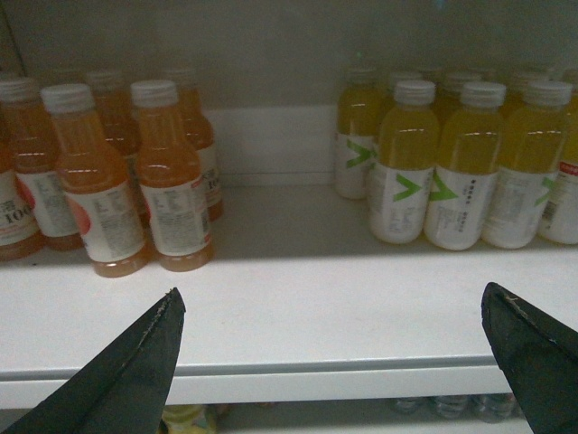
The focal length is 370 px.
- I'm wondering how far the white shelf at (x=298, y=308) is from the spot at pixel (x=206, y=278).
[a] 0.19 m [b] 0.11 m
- b
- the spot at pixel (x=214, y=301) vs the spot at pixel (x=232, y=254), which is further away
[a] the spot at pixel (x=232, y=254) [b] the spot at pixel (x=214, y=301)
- a
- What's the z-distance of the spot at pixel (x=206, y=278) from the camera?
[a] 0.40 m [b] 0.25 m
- a
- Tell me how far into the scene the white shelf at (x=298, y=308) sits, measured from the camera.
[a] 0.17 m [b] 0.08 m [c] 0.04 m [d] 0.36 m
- d
